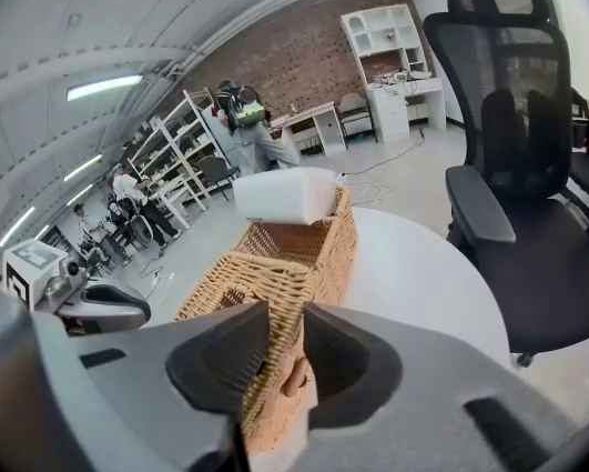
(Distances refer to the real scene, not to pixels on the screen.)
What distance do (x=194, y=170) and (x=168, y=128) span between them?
124.2 cm

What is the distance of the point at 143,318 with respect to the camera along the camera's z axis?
0.469 feet

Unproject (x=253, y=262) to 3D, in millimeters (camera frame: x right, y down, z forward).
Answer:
(-41, 27, 164)

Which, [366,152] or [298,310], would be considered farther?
[366,152]

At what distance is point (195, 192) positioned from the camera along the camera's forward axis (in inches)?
141.76

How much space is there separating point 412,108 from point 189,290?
409.9 centimetres

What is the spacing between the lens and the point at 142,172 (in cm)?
332.7

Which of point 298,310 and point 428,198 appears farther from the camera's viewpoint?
point 428,198

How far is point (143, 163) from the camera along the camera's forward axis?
3.23 m

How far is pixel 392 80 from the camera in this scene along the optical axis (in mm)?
1486

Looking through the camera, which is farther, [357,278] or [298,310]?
[357,278]

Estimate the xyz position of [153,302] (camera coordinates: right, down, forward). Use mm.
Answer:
(-1535, 782, 1451)

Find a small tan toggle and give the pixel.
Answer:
(293, 375)

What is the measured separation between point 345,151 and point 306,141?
87.7 cm

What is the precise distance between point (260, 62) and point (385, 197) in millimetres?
3020

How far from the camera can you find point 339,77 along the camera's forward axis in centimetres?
199.3

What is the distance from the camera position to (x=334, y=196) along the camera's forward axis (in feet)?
0.70

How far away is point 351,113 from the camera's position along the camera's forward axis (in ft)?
7.39
